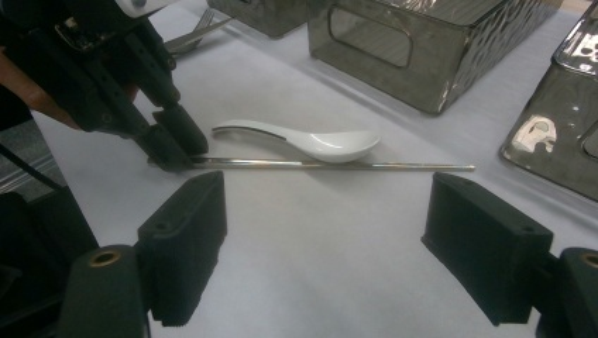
camera to the chopstick at (339, 168) distance pls
I need it in millimetres. Just the number.
=> 224
The spoon at (332, 145) — depth? I need it in millimetres. Just the number.
=> 220
If you stretched a string from the surface at (140, 204) straight to the surface at (158, 83), how long would it be? I need it in millimetres. Just the number.
=> 86
From the camera, how far is the surface at (55, 157)? I need it in millimetres. Just the number.
=> 254
